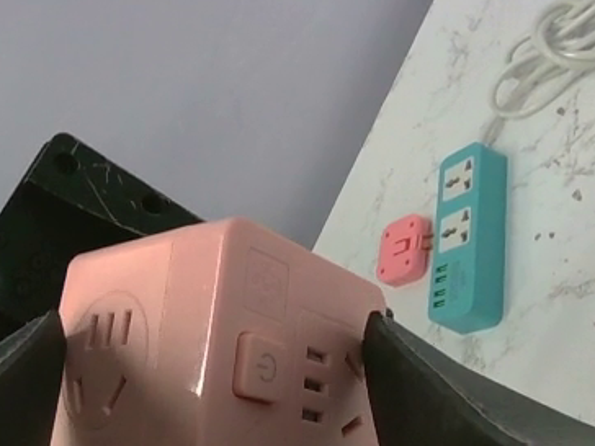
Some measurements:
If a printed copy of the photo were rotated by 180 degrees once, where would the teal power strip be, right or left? Left
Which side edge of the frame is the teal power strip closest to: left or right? Right
